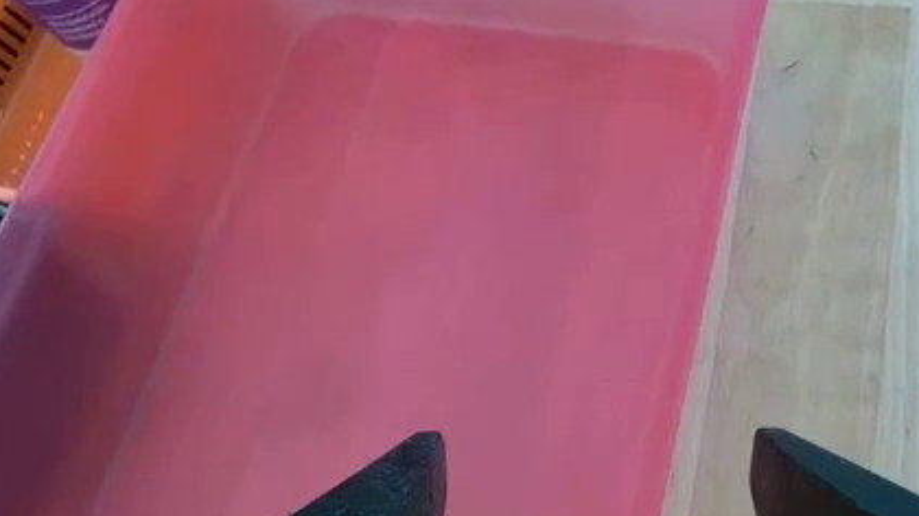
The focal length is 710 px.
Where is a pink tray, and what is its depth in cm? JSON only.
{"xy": [370, 259], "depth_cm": 24.3}
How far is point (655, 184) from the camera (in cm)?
23.5
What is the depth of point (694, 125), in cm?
24.0
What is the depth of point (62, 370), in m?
0.212
